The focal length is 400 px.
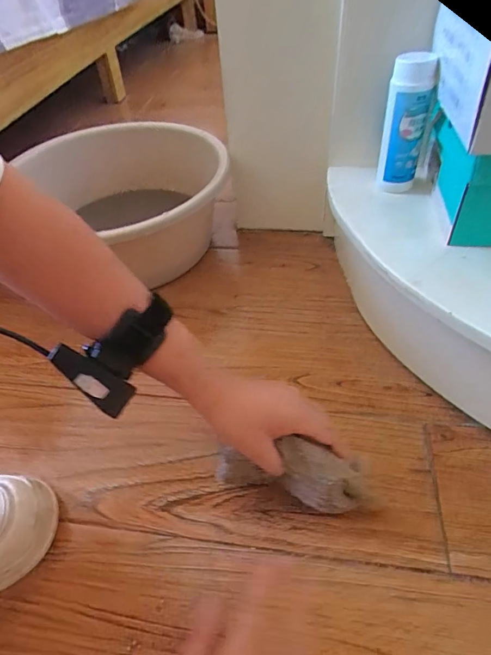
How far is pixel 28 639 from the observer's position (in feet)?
1.09

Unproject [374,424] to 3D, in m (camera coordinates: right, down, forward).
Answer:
(0.147, 0.110, 0.452)

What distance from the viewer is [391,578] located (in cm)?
34.8

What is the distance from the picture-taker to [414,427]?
1.472 ft

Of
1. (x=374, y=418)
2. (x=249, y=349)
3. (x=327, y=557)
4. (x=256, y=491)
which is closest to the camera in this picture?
(x=327, y=557)

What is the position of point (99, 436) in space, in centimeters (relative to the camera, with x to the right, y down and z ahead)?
(-16.7, 12.4, 45.5)

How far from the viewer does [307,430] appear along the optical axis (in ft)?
1.13

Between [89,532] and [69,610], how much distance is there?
0.206 ft

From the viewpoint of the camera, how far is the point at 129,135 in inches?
28.46

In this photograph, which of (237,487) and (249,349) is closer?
(237,487)

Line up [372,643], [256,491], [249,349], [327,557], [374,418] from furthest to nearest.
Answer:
[249,349] → [374,418] → [256,491] → [327,557] → [372,643]

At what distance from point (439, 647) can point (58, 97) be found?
1.57 m

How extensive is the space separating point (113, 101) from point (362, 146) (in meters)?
0.86

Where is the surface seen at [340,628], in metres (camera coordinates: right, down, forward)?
(0.078, 0.246, 0.326)

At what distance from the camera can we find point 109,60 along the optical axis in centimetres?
120.4

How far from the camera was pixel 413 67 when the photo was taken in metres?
0.45

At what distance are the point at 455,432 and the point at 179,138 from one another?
0.62 m

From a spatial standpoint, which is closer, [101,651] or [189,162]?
[101,651]

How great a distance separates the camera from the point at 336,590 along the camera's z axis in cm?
34.4

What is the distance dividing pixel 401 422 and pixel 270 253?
1.137 feet

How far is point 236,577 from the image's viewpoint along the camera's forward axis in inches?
13.95

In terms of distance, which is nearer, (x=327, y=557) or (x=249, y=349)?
(x=327, y=557)

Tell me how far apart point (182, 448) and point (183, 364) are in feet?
0.54
